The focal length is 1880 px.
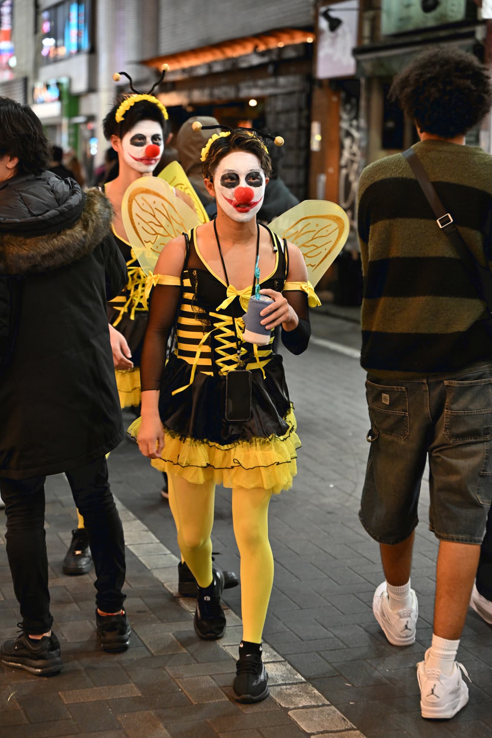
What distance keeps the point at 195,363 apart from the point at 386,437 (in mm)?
773

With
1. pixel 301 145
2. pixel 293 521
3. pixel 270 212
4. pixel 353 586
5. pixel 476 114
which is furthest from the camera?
pixel 301 145

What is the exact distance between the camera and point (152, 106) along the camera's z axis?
939cm

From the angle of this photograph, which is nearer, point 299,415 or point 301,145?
point 299,415

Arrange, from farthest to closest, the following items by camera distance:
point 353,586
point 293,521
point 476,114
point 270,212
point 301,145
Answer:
1. point 301,145
2. point 270,212
3. point 293,521
4. point 353,586
5. point 476,114

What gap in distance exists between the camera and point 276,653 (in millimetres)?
7417

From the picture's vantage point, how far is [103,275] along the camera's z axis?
23.4 feet

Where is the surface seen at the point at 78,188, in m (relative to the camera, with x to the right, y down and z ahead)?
(-0.63, -0.68, 7.07)

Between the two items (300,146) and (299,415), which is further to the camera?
(300,146)

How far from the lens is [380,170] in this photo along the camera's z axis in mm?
6697

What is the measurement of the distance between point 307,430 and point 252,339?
818 centimetres

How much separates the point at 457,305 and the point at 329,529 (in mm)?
3913

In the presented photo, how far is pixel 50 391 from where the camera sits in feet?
21.9

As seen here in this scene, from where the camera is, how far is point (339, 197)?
3309 centimetres

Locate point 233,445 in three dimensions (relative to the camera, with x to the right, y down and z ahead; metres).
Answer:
(-0.05, 0.28, 6.92)

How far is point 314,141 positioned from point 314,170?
1.98 ft

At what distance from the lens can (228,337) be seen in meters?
6.97

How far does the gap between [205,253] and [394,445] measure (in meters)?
1.00

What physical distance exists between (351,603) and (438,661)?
6.02 ft

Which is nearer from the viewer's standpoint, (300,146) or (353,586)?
(353,586)

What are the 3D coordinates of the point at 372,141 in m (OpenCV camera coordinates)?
(2.09, -3.75, 30.95)

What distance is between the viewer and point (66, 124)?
65691 mm

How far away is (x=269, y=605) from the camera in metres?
8.32
